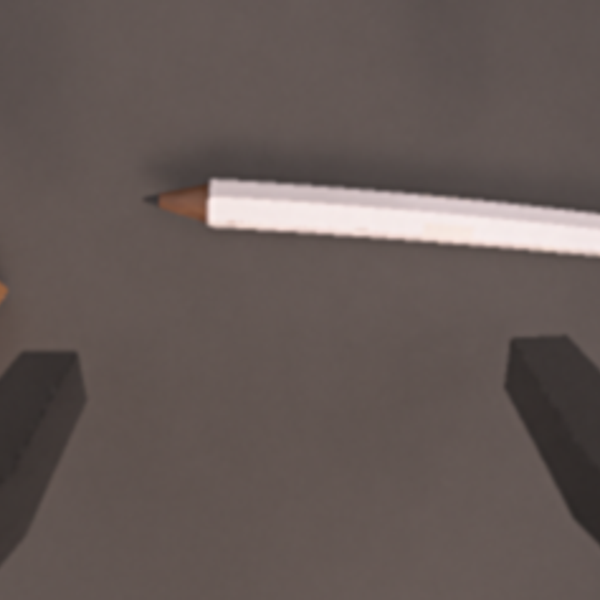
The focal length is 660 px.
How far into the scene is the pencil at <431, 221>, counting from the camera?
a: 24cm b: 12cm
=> b
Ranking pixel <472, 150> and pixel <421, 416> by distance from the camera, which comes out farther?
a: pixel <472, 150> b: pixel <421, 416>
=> b
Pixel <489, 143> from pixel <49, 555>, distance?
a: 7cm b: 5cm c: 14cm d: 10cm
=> c
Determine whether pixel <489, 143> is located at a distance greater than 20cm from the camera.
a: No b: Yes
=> a
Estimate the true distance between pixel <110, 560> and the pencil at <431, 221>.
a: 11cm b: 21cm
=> a
